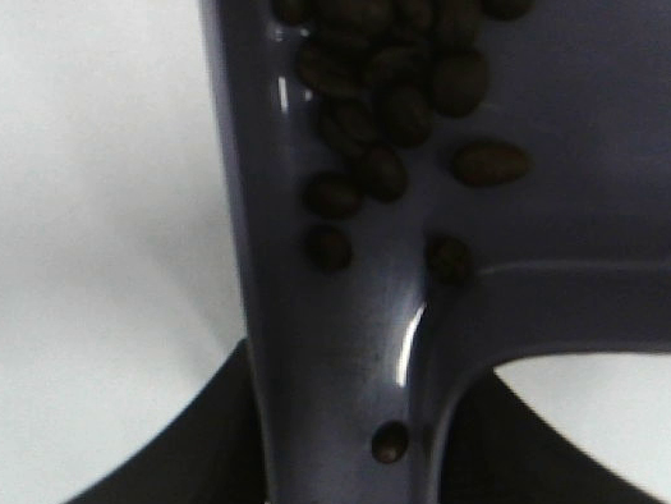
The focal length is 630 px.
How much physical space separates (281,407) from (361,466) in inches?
0.77

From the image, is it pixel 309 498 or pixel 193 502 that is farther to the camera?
pixel 309 498

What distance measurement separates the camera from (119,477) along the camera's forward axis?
76mm

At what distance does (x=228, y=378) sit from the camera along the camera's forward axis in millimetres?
101

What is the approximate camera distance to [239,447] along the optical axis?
0.091 meters

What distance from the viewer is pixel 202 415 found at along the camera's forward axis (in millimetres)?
91

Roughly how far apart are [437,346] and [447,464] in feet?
0.064

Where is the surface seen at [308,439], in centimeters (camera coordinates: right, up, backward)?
(-0.5, -3.5, -12.2)

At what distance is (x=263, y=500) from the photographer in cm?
11.3

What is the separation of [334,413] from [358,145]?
5.2 centimetres

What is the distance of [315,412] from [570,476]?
5.6 centimetres

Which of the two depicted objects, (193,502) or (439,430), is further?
(439,430)

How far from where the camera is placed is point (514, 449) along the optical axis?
81mm

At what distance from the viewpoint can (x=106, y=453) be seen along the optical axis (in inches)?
5.67

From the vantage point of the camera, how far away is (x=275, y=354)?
0.392ft

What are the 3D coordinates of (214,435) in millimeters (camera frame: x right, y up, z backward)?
(-16, -24, -85)

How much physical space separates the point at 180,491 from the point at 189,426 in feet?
0.054

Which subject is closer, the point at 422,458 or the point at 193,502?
the point at 193,502

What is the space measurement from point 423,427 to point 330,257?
3.9cm

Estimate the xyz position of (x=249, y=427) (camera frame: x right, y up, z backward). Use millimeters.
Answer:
(-13, -26, -98)

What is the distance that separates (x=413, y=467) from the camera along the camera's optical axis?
125 mm
